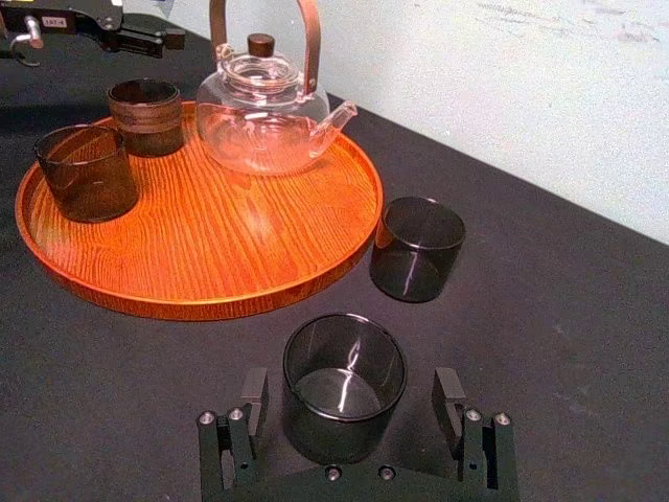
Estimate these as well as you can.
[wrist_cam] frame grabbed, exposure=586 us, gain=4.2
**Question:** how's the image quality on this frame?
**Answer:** It's a bit grainy with some glare, but the main objects are clear enough.

**Question:** So how far away from us is the tray near column 208, row 305 in this picture? No need to be exact. Use a full sentence.
**Answer:** The tray near column 208, row 305 is at a depth of 0.28 m.

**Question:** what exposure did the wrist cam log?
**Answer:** 586 us

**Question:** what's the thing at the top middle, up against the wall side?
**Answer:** a clear glass teapot

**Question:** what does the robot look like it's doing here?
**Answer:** picking up or placing a cup

